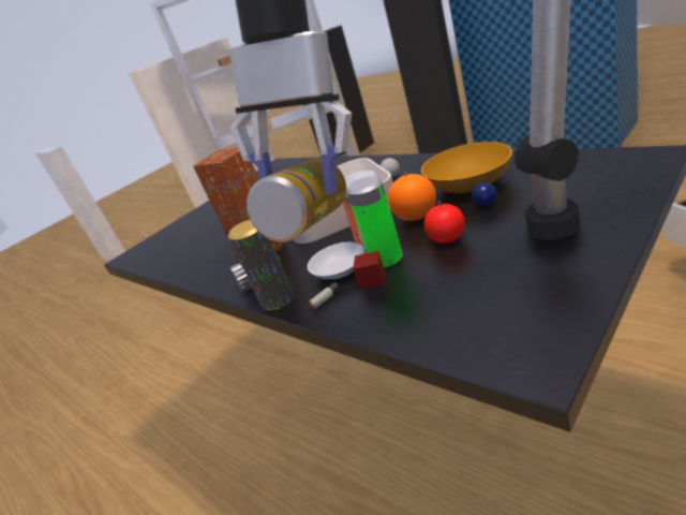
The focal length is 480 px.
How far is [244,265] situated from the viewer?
2.268ft

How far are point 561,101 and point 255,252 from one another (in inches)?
17.37

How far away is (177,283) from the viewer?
3.001 feet

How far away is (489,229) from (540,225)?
0.095 metres

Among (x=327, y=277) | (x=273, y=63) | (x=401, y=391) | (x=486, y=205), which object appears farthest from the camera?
(x=401, y=391)

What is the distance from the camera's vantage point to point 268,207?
1.535ft

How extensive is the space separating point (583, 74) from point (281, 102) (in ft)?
7.347

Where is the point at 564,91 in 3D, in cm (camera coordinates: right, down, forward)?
(27.1, -20.3, 58.6)

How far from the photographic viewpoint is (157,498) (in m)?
1.367

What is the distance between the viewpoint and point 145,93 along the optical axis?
234.0 cm

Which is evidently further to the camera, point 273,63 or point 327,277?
point 327,277

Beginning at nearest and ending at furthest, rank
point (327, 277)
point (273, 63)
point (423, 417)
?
point (273, 63)
point (327, 277)
point (423, 417)

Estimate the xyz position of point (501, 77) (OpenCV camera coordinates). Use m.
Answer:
(0.822, -0.934, 2.492)

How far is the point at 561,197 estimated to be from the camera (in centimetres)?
64.5

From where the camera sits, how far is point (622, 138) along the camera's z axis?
2352 mm

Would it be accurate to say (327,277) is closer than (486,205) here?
Yes

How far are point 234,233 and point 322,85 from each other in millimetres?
287

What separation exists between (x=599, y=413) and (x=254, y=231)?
1.001 meters

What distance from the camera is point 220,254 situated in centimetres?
97.1

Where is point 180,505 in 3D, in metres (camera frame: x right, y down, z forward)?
(-0.447, 0.683, 1.320)

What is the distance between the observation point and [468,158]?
3.091 feet

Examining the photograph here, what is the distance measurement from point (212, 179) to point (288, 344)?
1077 mm
